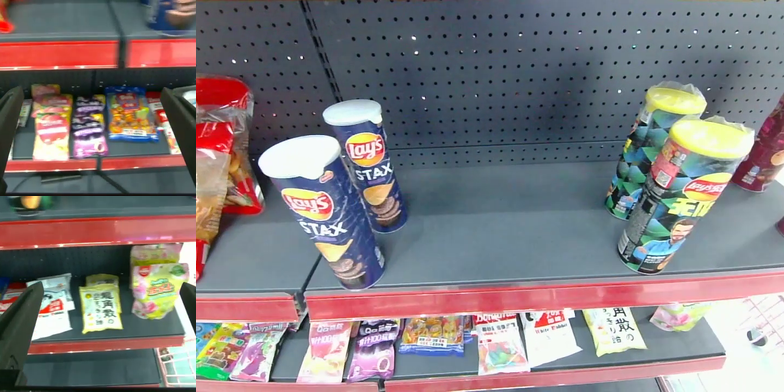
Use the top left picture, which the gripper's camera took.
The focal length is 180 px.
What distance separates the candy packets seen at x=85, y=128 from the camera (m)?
Estimated at 0.622 metres.
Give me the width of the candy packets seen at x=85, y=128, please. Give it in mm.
roughly 116 millimetres
